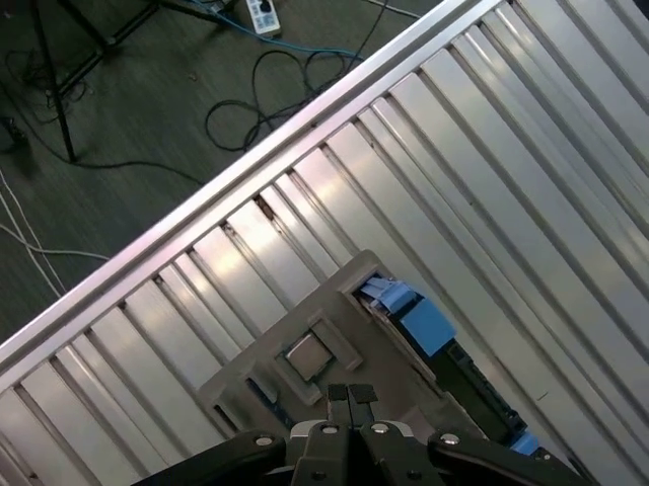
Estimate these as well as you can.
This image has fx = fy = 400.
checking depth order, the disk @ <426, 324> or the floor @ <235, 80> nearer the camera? disk
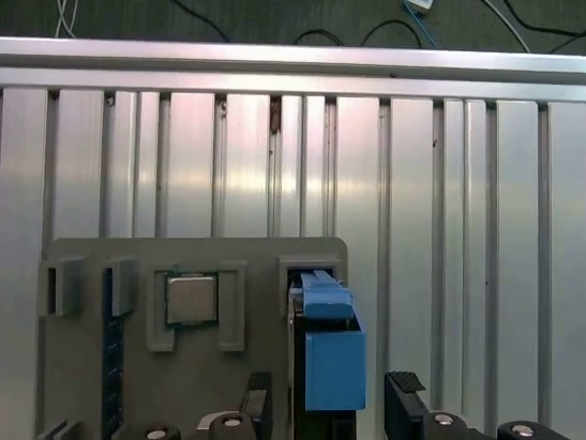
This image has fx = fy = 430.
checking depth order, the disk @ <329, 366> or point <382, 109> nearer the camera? disk @ <329, 366>
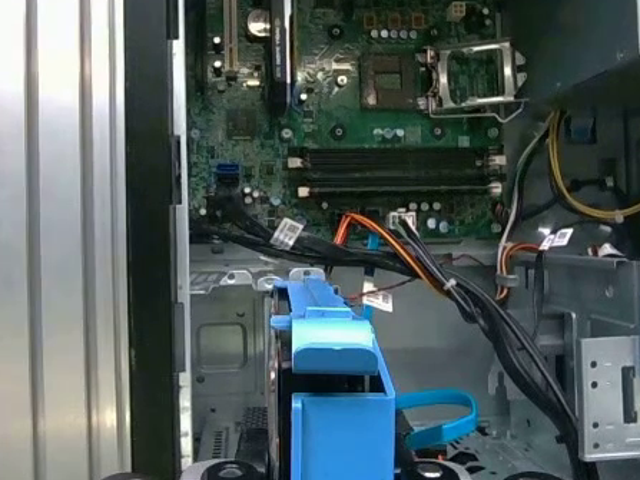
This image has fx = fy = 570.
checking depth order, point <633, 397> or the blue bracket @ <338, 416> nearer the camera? blue bracket @ <338, 416>
